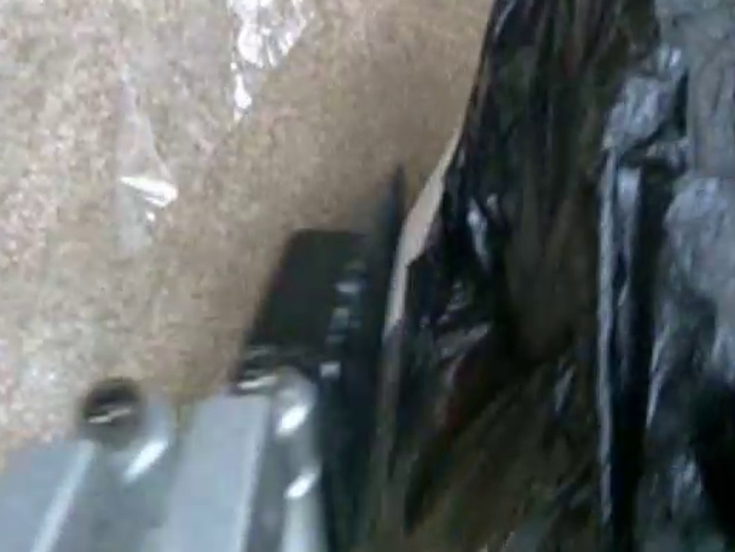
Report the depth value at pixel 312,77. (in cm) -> Estimated at 37.2 cm.
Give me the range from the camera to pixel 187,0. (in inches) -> Maybe 14.1 in.
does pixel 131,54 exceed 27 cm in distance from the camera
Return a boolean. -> True
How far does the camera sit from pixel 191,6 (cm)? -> 35.8 cm, roughly.
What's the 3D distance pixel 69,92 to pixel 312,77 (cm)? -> It's about 11.2 cm.
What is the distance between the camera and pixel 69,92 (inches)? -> Around 13.2 in.
